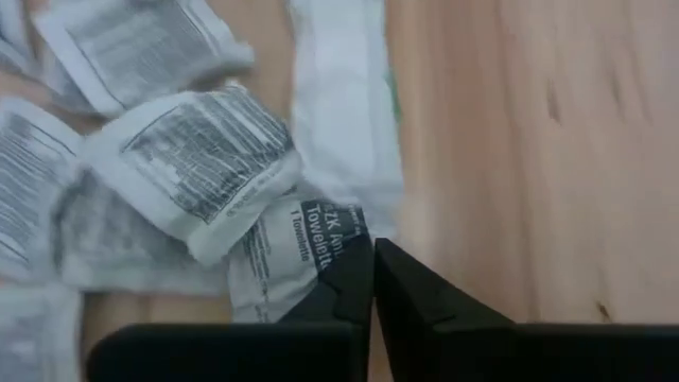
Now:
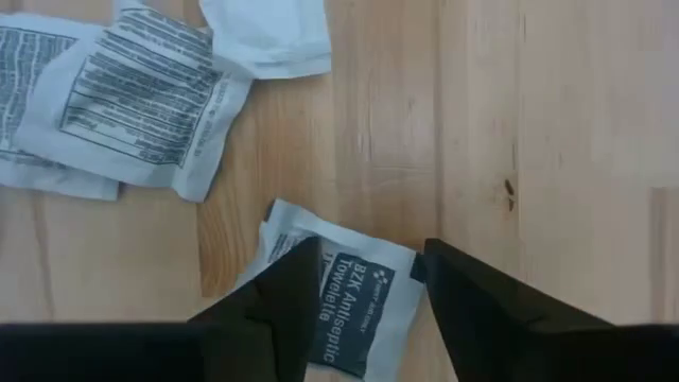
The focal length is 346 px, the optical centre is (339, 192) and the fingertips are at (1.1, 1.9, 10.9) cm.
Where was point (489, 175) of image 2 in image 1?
[583, 300]
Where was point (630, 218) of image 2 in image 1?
out of view
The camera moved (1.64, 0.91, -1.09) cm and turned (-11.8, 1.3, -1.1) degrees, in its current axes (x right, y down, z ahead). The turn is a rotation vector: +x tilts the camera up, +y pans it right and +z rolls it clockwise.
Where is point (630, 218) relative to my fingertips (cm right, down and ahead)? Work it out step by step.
Match in image 1: out of view, so can't triangulate
Estimated depth ≈ 10.4 cm
Right of the camera ≈ 8.9 cm
Down from the camera ≈ 0.8 cm
Offset = (right, down, depth) - fingertips = (8.9, 0.8, 10.4) - (1.1, 1.9, 10.9) = (7.8, -1.1, -0.5) cm
Is that point where the fingertips would close? no
